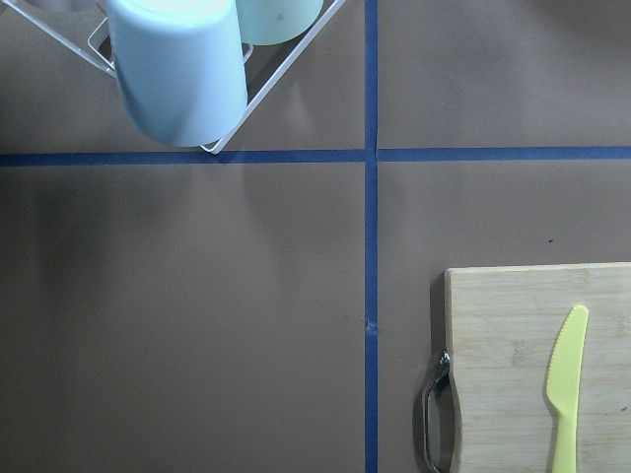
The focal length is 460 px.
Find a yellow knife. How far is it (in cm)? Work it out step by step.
Location: (564, 370)
Edges: (546, 387), (578, 390)
Span in pixels = √((578 − 546)² + (390 − 387)²) = 32 px
Physical span ≈ 2.3 cm
Distance = focal length × physical span ÷ span in pixels = 460 × 2.3 ÷ 32 = 33.1 cm
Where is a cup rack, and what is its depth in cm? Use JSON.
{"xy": [97, 58], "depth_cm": 35.5}
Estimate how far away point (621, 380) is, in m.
0.33
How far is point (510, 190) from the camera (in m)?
0.35
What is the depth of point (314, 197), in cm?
35.3
